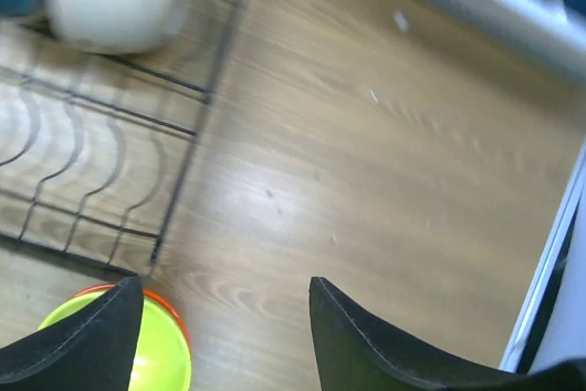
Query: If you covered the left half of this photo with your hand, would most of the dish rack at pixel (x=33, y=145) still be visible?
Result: No.
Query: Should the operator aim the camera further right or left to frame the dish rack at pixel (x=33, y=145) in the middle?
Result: Left.
